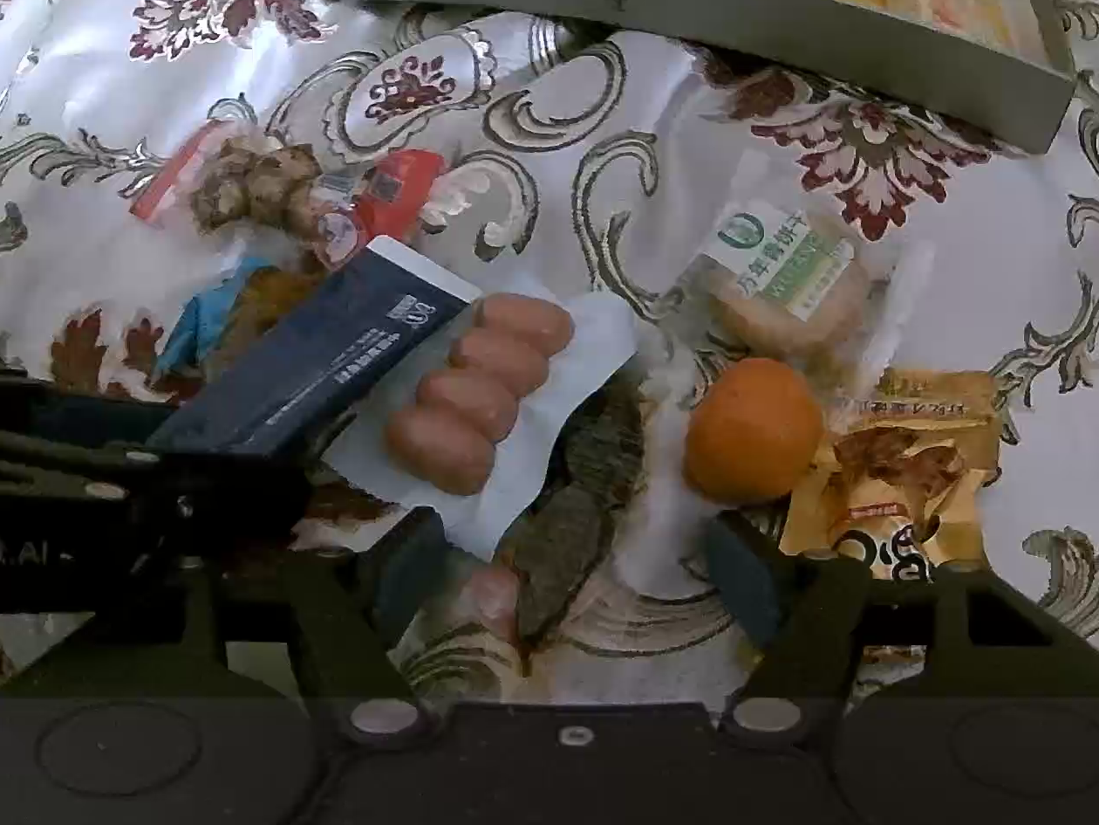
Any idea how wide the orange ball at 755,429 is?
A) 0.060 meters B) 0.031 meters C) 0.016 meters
B) 0.031 meters
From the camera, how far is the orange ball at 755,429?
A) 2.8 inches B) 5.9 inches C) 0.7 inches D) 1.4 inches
B) 5.9 inches
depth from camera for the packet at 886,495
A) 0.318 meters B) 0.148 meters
B) 0.148 meters
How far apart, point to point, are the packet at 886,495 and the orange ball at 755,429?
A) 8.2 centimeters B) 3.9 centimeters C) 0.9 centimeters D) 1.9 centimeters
B) 3.9 centimeters
